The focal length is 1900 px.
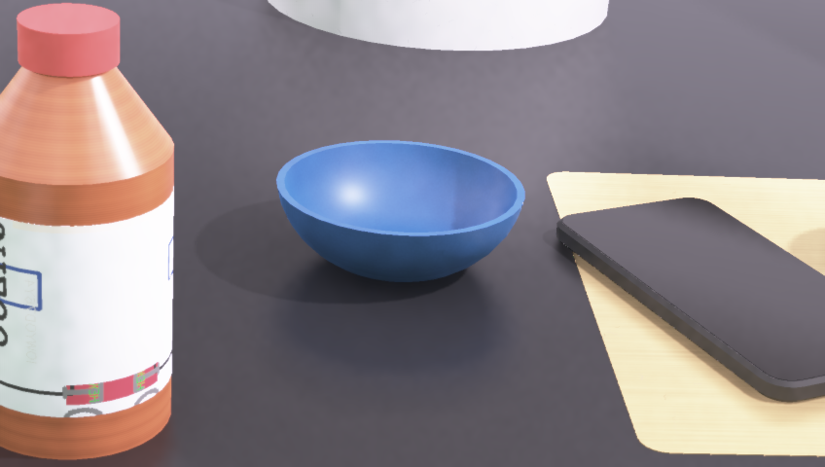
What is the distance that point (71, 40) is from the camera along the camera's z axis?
553 mm

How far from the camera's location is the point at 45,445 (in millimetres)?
588

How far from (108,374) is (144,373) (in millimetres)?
14

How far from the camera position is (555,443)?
24.34 inches

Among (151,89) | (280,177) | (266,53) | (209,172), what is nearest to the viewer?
(280,177)

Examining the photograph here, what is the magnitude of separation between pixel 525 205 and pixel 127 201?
271mm

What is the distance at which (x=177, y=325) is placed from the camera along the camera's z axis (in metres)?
0.679

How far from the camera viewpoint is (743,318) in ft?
2.272

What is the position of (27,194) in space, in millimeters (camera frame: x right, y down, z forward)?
(-112, -11, 555)

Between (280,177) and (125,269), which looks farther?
(280,177)

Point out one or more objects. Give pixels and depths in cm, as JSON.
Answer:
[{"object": "phone", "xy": [714, 287], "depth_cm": 71.6}, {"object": "bowl", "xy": [399, 203], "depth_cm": 76.9}]

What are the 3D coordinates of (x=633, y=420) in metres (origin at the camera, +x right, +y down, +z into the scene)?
(0.074, 0.062, 0.634)

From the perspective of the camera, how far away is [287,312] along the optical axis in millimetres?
693

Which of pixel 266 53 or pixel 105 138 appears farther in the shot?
pixel 266 53

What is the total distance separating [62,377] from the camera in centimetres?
57.8

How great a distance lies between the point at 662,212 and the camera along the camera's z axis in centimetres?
78.0

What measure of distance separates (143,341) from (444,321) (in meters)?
0.143

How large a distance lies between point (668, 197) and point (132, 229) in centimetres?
31.5
